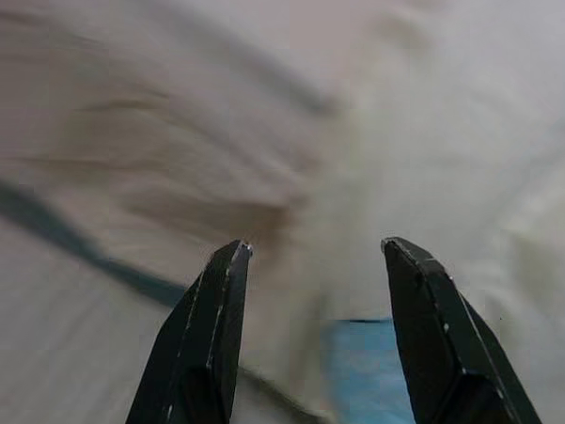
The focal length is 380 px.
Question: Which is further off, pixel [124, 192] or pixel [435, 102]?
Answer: pixel [124, 192]

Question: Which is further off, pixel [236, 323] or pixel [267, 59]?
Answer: pixel [267, 59]

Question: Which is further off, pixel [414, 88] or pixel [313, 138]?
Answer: pixel [313, 138]

